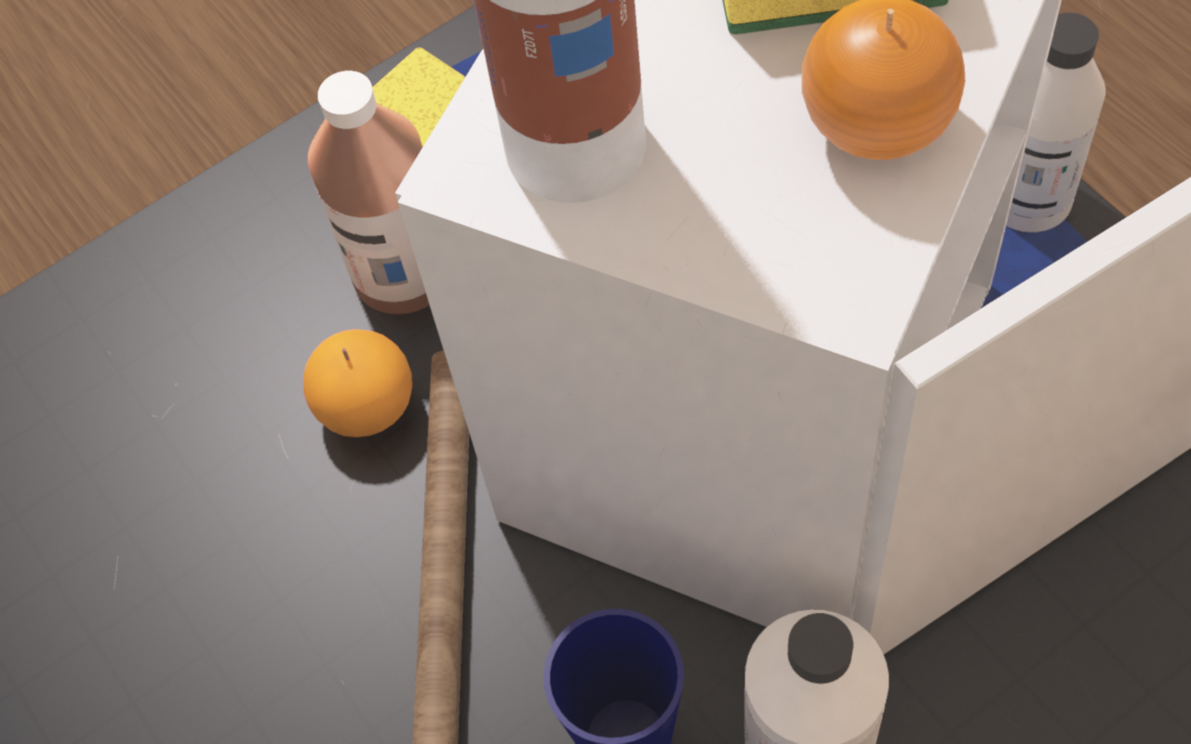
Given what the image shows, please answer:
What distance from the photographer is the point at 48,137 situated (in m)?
1.962

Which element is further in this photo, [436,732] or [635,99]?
[436,732]

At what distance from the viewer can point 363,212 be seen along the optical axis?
3.127ft

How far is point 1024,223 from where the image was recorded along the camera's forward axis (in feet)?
3.397

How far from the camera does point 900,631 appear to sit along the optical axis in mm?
896

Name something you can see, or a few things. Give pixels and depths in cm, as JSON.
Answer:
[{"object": "bottle", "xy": [1060, 127], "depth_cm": 95.0}]

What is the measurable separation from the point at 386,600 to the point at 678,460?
9.75 inches

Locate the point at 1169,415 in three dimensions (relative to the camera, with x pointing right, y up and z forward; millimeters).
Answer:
(303, -23, 875)

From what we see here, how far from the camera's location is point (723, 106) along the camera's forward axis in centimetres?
70.4

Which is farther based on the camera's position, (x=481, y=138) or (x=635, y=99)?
(x=481, y=138)

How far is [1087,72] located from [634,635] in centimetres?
40.7

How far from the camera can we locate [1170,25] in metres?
1.916

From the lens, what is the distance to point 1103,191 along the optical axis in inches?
71.33

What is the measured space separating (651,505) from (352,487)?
0.739ft

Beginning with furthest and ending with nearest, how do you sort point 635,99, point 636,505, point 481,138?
point 636,505
point 481,138
point 635,99

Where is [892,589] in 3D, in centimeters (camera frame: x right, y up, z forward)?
(14.8, -10.8, 82.3)

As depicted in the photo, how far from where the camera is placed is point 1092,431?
81.6cm

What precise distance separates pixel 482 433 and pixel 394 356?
132 mm
